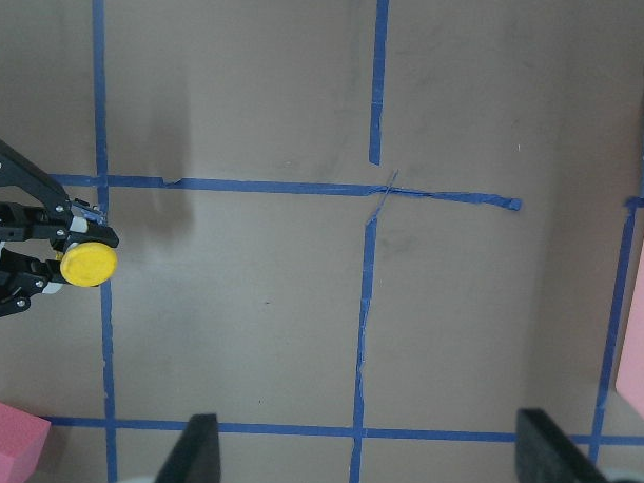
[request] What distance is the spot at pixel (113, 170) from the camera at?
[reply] 443 mm
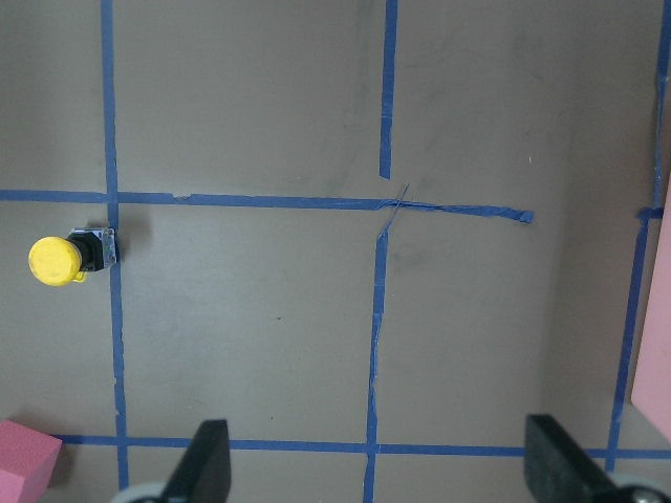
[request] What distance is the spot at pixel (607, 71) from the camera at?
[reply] 423 mm
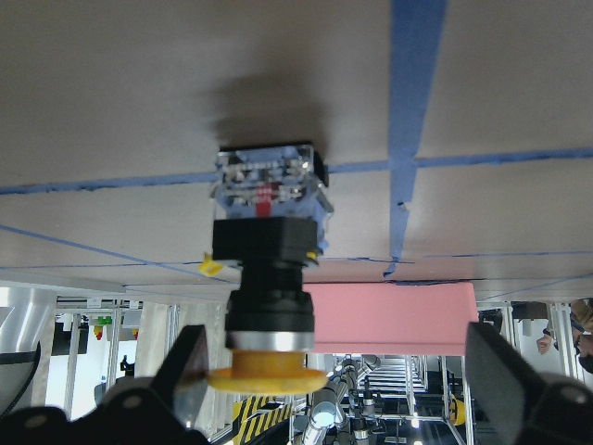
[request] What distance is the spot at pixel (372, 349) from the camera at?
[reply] 612 mm
